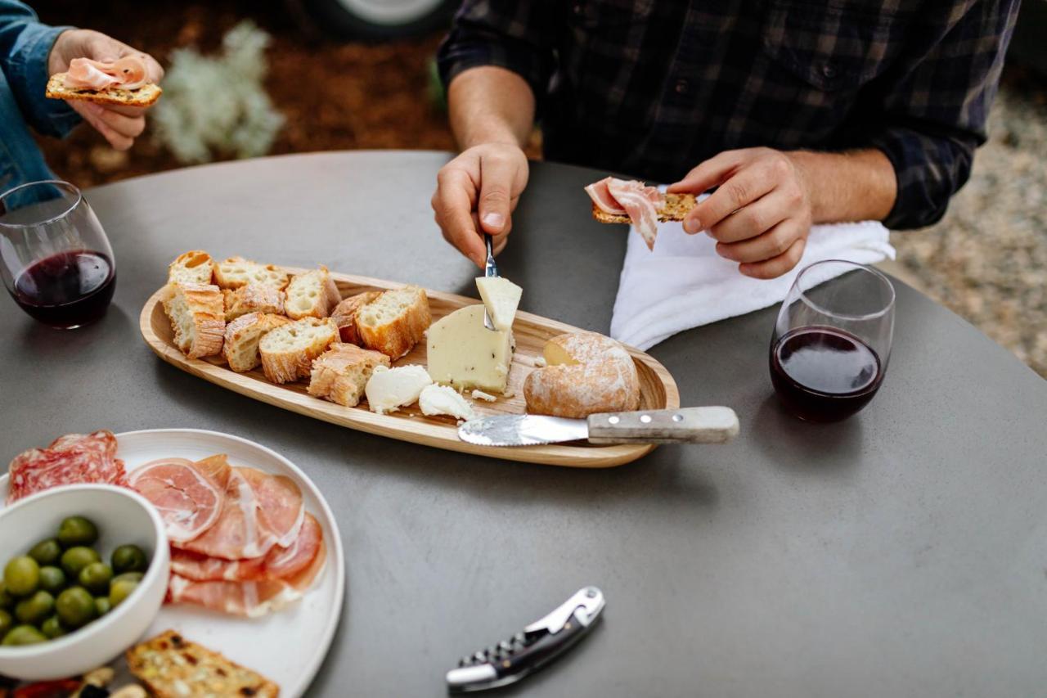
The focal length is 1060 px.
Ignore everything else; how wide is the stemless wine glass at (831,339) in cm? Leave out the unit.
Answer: 9.2
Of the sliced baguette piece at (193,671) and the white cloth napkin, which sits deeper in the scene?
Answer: white cloth napkin
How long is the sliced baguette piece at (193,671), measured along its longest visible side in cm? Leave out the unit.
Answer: 9.8
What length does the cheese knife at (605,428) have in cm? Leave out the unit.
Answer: 20.4
